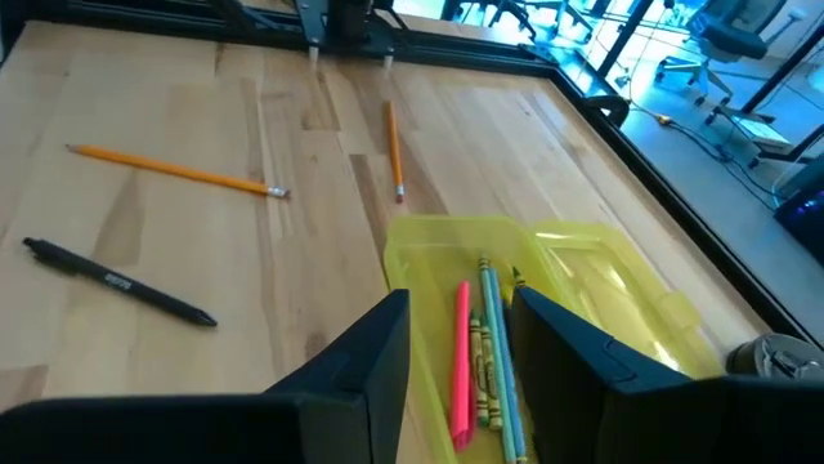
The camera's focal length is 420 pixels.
### Determine if the end effector, advanced 10 inches along its pointing direction, would still be short of the black pen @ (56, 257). Write 1 for yes and 0 for no.
0

### How far apart sideways are the gripper tips and the orange pencil @ (95, 152), and in what direction? Reply in plain English.
Estimate: 11.5 inches left.

### Is the black pen sitting left or right of the fingertips? Reply in plain English.
That's left.

### Report the depth value at the orange pencil @ (95, 152). Reply in plain English.
Looks like 14.1 inches.

